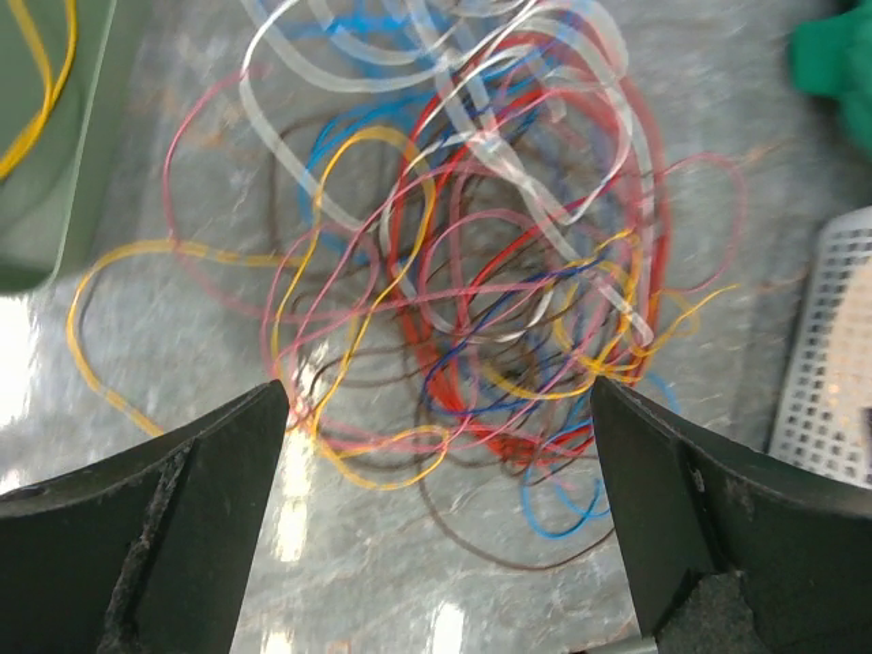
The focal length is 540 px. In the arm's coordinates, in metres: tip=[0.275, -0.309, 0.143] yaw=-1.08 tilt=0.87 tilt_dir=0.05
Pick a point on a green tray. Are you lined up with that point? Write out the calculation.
Green tray: pixel (52, 194)
Where the gripper would land if lowered vertically: (322, 339)
Offset right in the picture ~ -0.106 m
Offset up in the picture ~ 0.065 m
Picture right, in the arm's axes = (cos(yaw), sin(yaw)) = (cos(-1.08), sin(-1.08)) = (0.471, -0.882)
Picture up, in the arm's axes = (-sin(yaw), cos(yaw)) = (0.882, 0.471)
Move = offset right * picture right + offset up * picture up = -0.106 * (0.471, -0.882) + 0.065 * (0.882, 0.471) = (0.007, 0.124) m
Target = tip + move = (0.275, -0.309) + (0.007, 0.124) = (0.282, -0.185) m
Distance to move = sqrt(0.007**2 + 0.124**2) = 0.124 m
Lined up (within 0.02 m)? 0.124 >= 0.02, so no
